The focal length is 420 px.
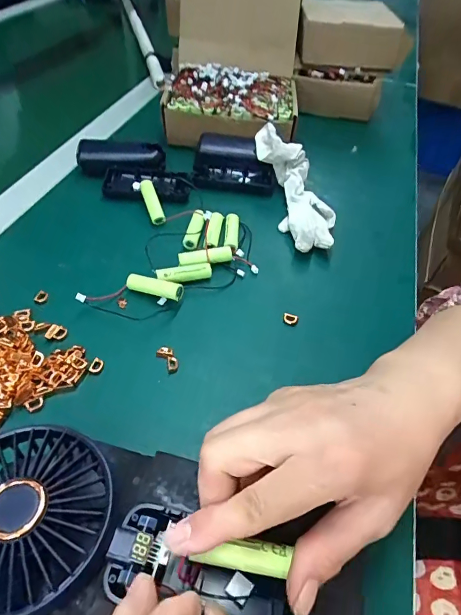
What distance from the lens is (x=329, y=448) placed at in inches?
7.27

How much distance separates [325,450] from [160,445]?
13.0 centimetres

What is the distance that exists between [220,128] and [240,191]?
4.25 inches

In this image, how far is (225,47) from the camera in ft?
2.25

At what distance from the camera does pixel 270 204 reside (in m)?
0.47

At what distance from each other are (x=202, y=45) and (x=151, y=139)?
0.30 m

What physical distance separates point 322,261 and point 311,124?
0.26 meters

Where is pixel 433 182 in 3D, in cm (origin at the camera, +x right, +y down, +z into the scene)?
(64.1, -39.3, 132.7)

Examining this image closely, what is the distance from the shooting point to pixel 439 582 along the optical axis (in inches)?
10.57

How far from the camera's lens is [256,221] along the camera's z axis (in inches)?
17.88

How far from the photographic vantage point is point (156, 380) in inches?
12.51

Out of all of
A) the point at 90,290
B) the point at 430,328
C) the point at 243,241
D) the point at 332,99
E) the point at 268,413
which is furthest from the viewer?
the point at 332,99

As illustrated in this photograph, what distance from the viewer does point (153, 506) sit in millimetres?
224

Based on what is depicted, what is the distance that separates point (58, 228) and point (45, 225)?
1.6cm

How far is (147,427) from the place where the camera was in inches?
11.35

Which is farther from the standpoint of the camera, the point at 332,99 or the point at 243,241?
the point at 332,99

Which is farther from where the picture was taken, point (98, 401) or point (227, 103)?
point (227, 103)

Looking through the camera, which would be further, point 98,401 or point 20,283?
point 20,283

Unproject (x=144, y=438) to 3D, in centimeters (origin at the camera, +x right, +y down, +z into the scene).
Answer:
(-5.7, 8.7, 28.1)

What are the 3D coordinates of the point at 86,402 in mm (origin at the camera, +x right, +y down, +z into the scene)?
(-101, 67, 297)

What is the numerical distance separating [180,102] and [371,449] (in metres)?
0.51

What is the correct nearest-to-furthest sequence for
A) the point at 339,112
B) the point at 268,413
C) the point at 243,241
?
the point at 268,413 < the point at 243,241 < the point at 339,112

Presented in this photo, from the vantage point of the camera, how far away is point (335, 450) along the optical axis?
18.3 centimetres
